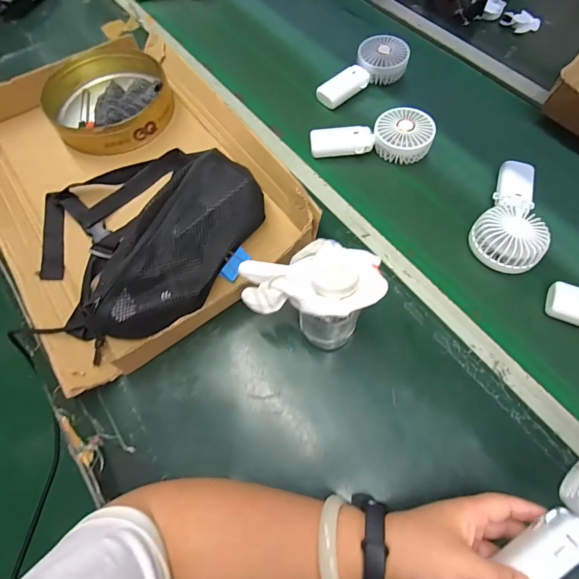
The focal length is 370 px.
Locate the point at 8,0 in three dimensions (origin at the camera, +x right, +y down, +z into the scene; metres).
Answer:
(-0.556, -0.572, 0.709)

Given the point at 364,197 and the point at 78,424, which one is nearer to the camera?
the point at 78,424

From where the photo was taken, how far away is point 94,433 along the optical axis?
40.5 centimetres

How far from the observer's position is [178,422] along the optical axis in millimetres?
409

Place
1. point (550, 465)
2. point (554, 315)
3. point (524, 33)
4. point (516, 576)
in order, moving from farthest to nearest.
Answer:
1. point (524, 33)
2. point (554, 315)
3. point (550, 465)
4. point (516, 576)

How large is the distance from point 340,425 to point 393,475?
68 millimetres

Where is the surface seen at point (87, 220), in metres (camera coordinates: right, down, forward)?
(-0.276, -0.096, 0.504)

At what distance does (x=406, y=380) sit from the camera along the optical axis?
0.418m

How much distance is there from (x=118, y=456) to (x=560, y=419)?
46.4 cm

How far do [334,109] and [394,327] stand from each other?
0.400 meters

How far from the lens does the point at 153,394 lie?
1.378ft

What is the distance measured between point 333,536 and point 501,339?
0.301m

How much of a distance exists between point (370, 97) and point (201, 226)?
1.362 feet

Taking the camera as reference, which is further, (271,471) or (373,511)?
(271,471)

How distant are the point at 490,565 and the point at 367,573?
0.091m

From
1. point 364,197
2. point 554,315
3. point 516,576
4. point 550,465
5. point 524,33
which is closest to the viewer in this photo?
point 516,576

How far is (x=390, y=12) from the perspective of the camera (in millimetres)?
739

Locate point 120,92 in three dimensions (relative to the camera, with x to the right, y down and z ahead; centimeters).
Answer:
(-26.8, -31.4, 57.5)

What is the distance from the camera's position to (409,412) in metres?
0.403

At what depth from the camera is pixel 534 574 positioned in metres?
0.284

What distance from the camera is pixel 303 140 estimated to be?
0.584 metres

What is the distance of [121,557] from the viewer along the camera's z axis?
10.19 inches

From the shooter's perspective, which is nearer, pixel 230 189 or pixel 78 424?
pixel 78 424
